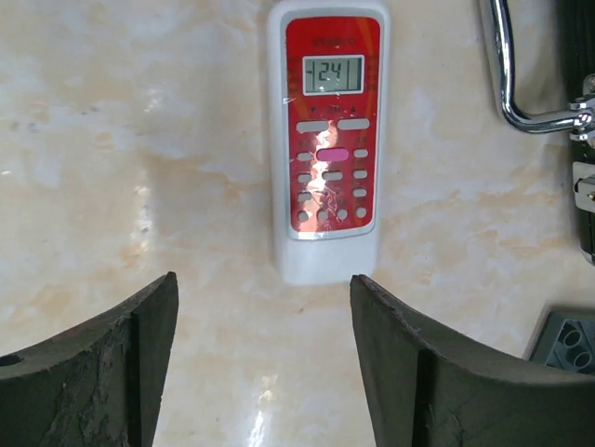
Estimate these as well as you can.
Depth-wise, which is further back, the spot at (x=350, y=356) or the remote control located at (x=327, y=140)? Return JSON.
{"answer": "spot at (x=350, y=356)"}
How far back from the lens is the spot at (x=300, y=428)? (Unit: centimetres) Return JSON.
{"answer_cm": 26.2}
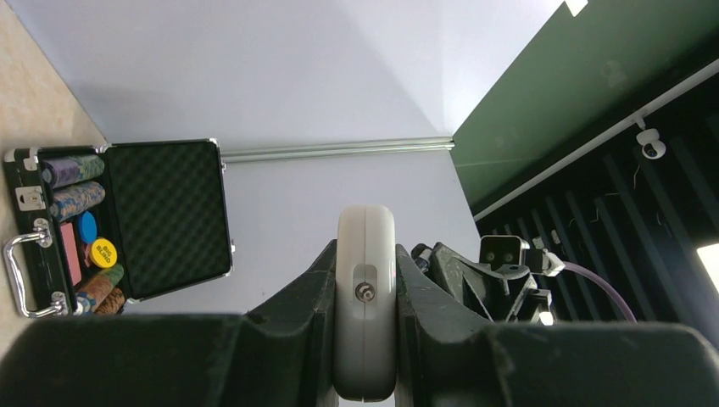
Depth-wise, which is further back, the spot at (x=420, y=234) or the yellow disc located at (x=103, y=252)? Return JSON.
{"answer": "spot at (x=420, y=234)"}
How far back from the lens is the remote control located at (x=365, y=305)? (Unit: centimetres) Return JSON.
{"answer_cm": 9.5}
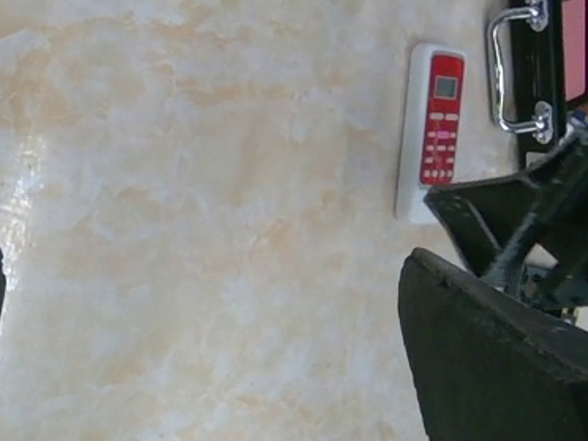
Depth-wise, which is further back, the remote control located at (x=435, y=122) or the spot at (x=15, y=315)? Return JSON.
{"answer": "remote control located at (x=435, y=122)"}
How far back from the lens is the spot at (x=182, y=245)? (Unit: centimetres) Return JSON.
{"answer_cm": 39.6}
